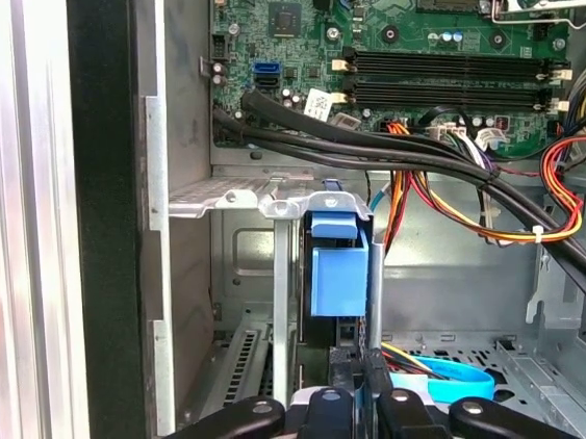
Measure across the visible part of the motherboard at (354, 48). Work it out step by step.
Real span ≈ 24.1 cm
Edges: (211, 48), (565, 48)
Apparent span = 565 - 211 = 354 px
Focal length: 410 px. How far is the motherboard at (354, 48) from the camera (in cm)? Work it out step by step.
Distance = focal length × real span / apparent span = 410 × 24.1 / 354 = 27.9 cm
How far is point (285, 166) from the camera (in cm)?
29.7
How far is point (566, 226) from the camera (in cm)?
21.8
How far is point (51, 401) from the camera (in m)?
0.139
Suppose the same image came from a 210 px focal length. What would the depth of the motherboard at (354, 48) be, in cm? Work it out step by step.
Distance = focal length × real span / apparent span = 210 × 24.1 / 354 = 14.3 cm
